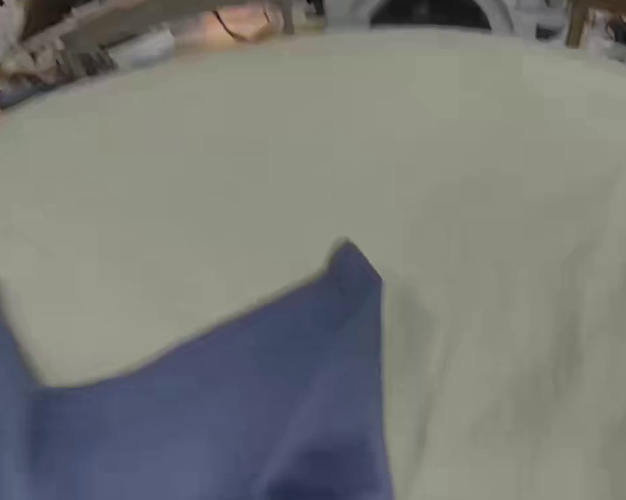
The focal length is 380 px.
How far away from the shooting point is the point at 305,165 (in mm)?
202

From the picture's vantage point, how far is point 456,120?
0.240 meters

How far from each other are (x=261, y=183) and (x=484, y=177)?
0.119 meters

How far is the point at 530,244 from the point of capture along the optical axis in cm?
16.0

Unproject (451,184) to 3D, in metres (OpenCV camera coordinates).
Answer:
(0.070, -0.037, 0.189)

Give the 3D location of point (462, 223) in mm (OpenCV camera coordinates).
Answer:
(69, -15, 168)

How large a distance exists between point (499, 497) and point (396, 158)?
6.77 inches

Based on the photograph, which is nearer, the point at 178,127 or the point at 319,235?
the point at 319,235

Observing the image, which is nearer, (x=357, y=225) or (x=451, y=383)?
(x=451, y=383)

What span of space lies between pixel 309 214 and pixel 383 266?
0.044 meters

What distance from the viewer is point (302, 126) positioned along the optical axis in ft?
0.763

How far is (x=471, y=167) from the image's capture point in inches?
7.90

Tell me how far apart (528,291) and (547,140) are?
152 millimetres

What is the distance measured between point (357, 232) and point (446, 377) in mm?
74

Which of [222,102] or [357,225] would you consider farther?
[222,102]

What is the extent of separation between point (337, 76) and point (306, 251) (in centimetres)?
19.5

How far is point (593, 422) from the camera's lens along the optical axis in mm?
100

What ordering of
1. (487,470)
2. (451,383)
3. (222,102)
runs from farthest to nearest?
(222,102)
(451,383)
(487,470)

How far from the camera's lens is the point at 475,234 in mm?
164

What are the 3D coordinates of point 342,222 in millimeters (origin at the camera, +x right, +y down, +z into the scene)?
(13, -12, 170)

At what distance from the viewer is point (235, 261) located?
159mm

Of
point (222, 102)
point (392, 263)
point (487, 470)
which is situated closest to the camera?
point (487, 470)

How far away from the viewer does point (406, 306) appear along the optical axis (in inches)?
5.46
